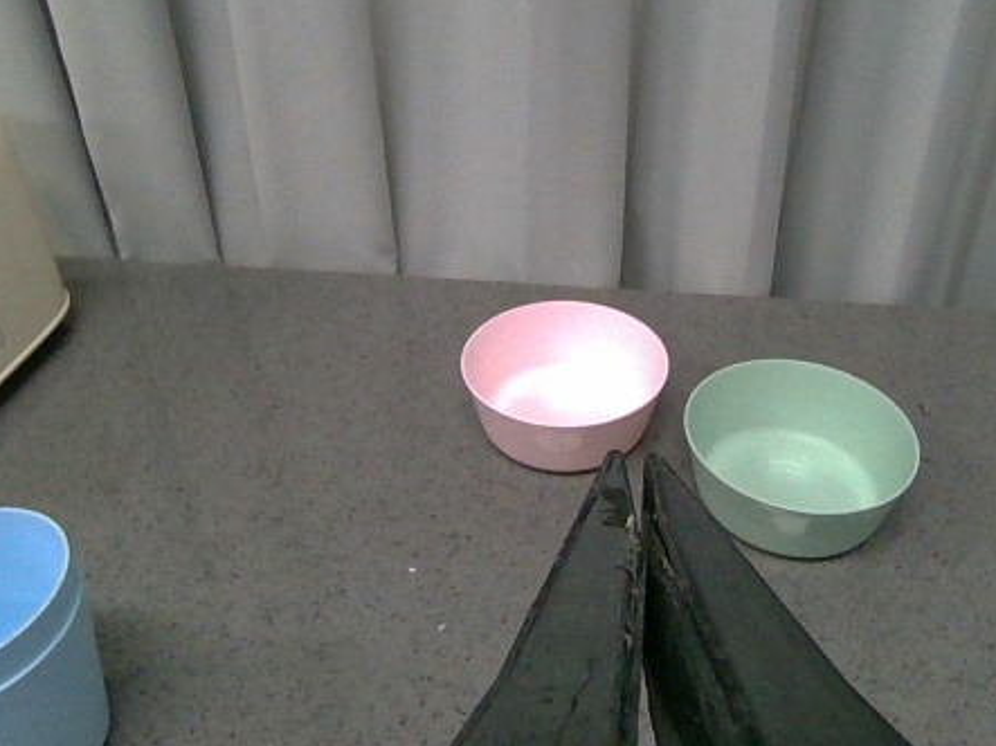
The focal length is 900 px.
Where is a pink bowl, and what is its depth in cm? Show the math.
Pixel: (567, 376)
Edge pixels: (466, 386), (664, 386)
Size in pixels = 664 - 466 = 198 px
True size ≈ 11.5 cm
Depth = focal length × true size / size in pixels = 900 × 11.5 / 198 = 52.3 cm
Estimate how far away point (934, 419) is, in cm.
54.2
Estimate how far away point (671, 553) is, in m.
0.081
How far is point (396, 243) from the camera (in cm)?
69.6
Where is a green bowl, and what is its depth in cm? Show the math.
Pixel: (808, 455)
Edge pixels: (695, 459), (918, 459)
Size in pixels = 918 - 695 = 223 px
True size ≈ 11.6 cm
Depth = focal length × true size / size in pixels = 900 × 11.6 / 223 = 46.8 cm
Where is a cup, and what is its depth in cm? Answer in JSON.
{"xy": [3, 722], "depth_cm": 30.6}
